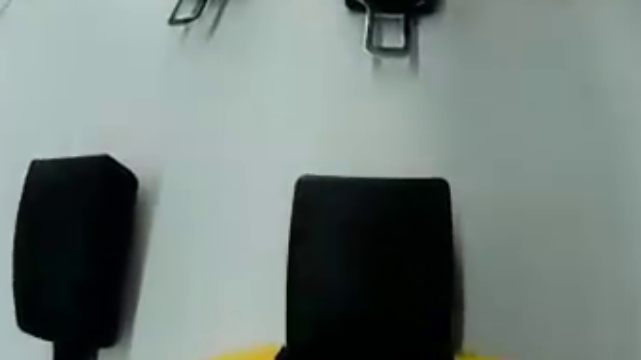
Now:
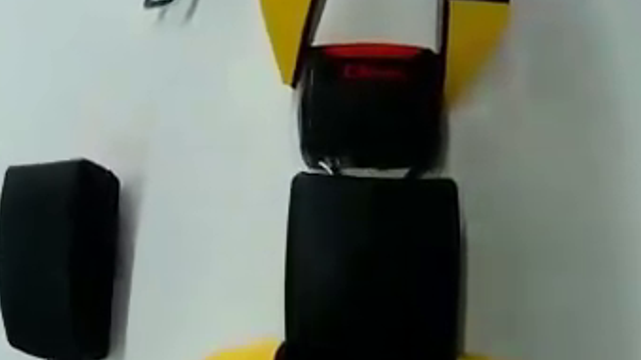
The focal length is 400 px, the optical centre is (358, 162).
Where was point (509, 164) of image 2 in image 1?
[511, 173]
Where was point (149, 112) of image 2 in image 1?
[169, 120]
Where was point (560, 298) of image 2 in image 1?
[562, 302]
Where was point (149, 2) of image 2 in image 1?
[173, 20]
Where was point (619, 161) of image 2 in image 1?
[620, 170]
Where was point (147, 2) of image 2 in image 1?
[172, 20]
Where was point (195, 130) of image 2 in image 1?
[211, 138]
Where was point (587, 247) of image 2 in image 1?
[589, 253]
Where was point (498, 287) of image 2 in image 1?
[499, 290]
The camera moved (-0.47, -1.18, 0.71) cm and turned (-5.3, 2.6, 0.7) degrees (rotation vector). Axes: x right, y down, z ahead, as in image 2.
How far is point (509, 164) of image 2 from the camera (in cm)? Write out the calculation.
Match in image 1: (511, 173)
Lens distortion: too large to triangulate
Estimated depth ≈ 15.0 cm
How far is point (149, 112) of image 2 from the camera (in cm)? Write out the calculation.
Match in image 1: (169, 120)
Lens distortion: too large to triangulate
Estimated depth ≈ 15.9 cm
